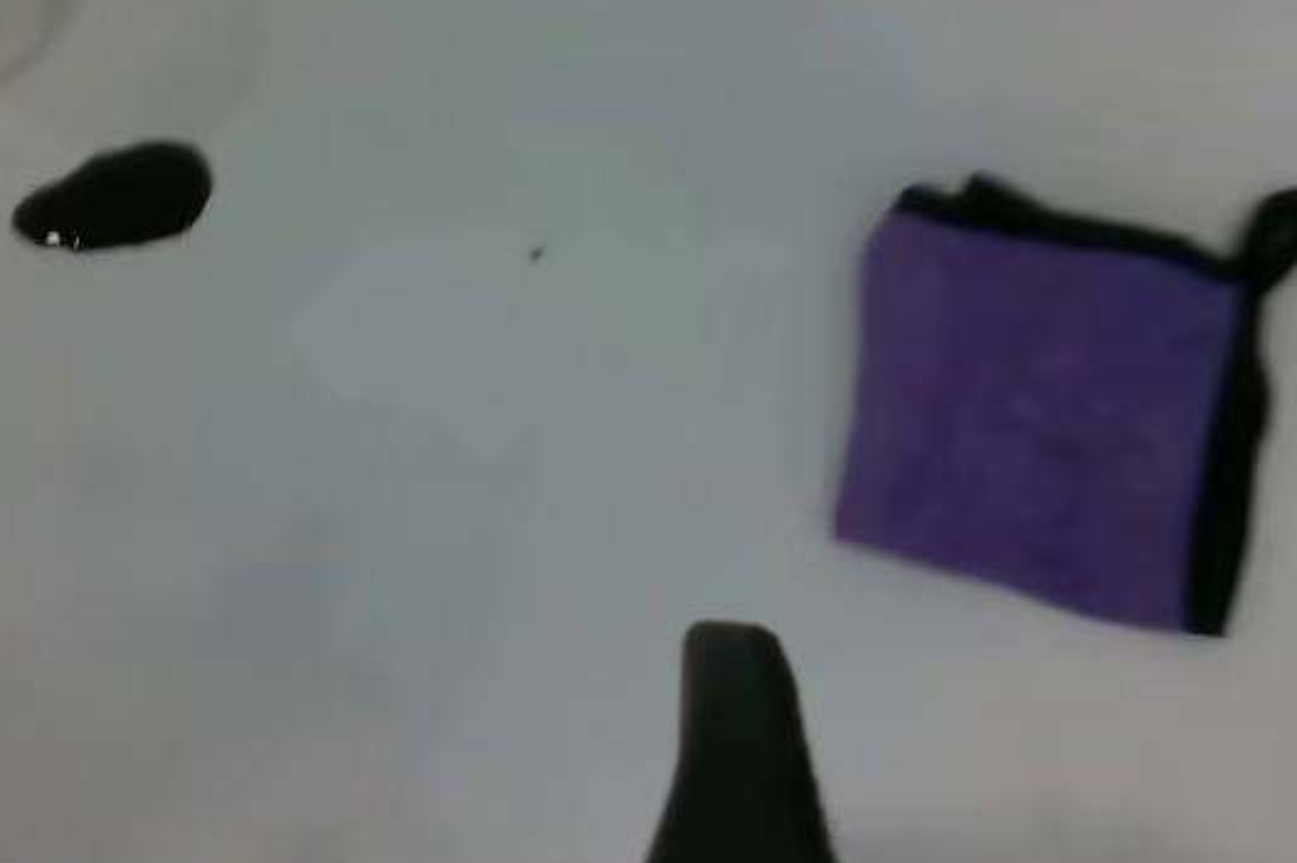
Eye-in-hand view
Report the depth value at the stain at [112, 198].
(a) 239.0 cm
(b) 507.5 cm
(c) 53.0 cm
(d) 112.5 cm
(c)
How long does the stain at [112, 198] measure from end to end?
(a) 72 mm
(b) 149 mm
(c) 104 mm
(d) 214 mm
(a)
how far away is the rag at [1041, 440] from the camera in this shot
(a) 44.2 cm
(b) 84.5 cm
(a)
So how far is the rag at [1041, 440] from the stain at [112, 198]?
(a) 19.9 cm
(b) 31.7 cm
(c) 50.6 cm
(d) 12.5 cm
(b)
